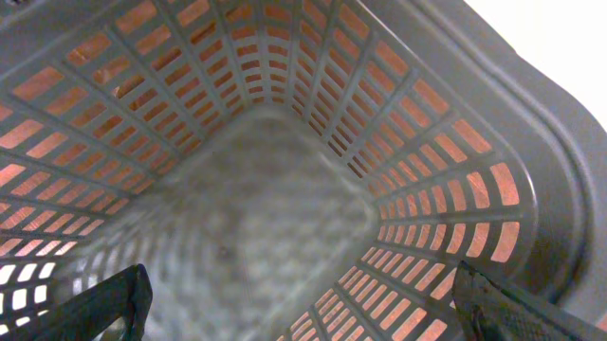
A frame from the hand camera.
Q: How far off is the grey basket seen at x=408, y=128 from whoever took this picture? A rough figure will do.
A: 23 centimetres
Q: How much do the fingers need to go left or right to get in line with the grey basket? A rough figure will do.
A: right 8 centimetres
